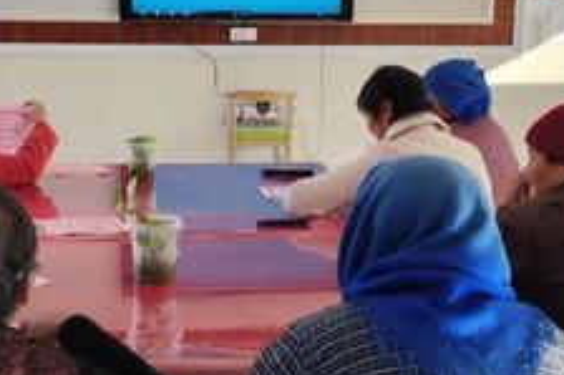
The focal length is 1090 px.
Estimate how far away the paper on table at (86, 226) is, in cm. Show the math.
Endpoints: (36, 228), (128, 227)
True size ≈ 22.8 cm
Size in the image = √((128 − 36)² + (228 − 227)²) = 92 px
Depth = focal length × true size / size in the image = 1090 × 22.8 / 92 = 270.1 cm
